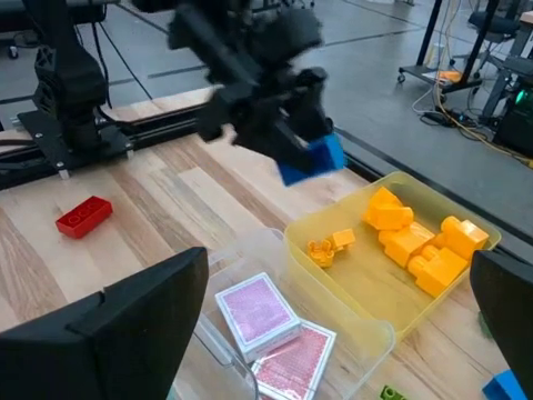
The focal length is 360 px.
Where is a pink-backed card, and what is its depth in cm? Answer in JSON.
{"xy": [289, 371], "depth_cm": 36.1}
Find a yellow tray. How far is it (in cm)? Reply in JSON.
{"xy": [375, 287], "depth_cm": 48.5}
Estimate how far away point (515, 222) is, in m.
2.061
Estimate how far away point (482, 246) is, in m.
0.493
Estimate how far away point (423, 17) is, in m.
5.274
